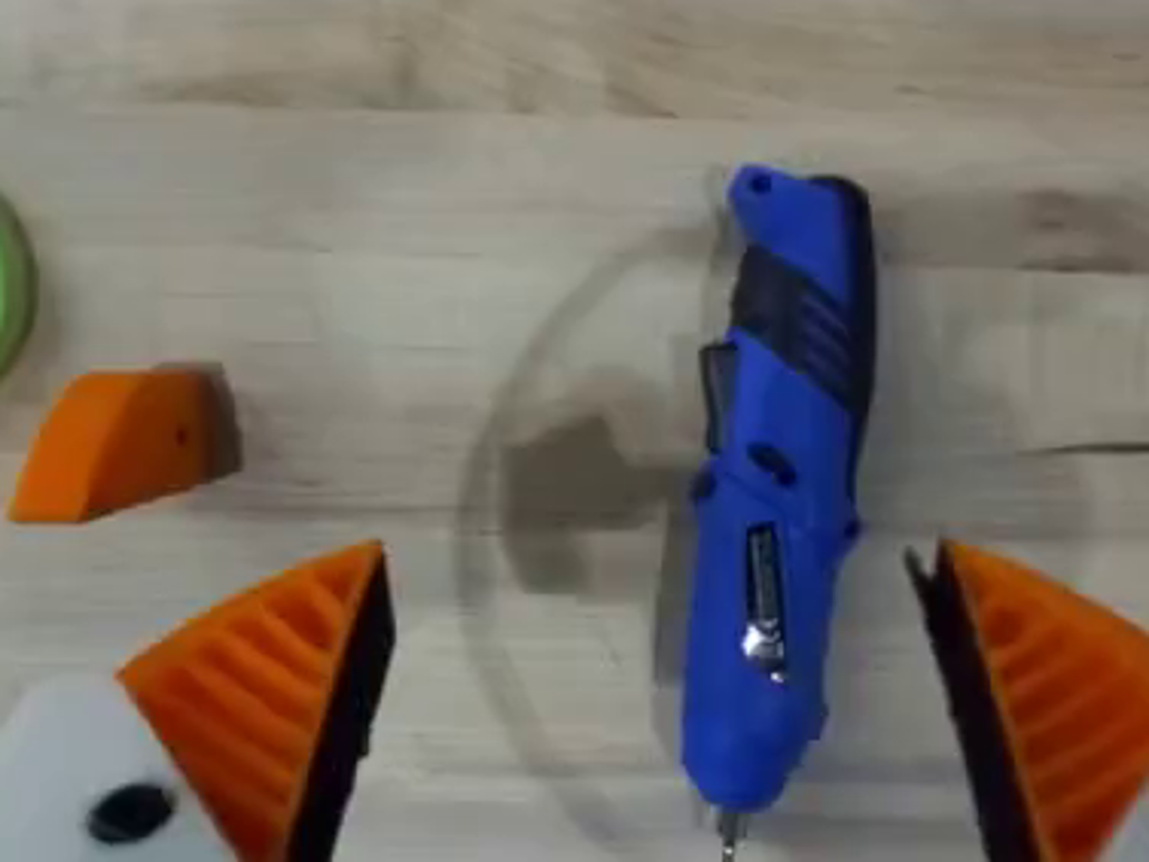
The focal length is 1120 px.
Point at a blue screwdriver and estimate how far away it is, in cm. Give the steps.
Position in the image: (790, 363)
Opposite edges: (757, 810), (800, 178)
Size in the image = sqrt((800 - 757)^2 + (810 - 178)^2) = 633 px
Real size ≈ 19.8 cm
Depth = focal length * real size / size in the image = 1120 * 19.8 / 633 = 35.0 cm
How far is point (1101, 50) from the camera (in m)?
0.362
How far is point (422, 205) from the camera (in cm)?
36.9
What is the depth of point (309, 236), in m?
0.371
